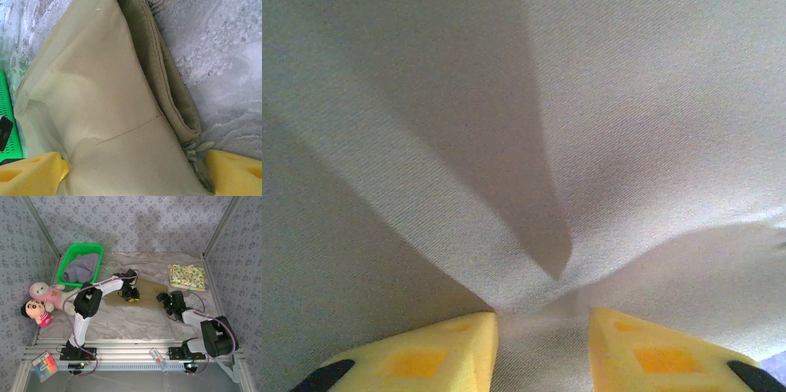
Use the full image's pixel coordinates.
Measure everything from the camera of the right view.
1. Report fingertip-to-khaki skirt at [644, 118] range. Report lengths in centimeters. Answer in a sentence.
It's 6.0 cm.
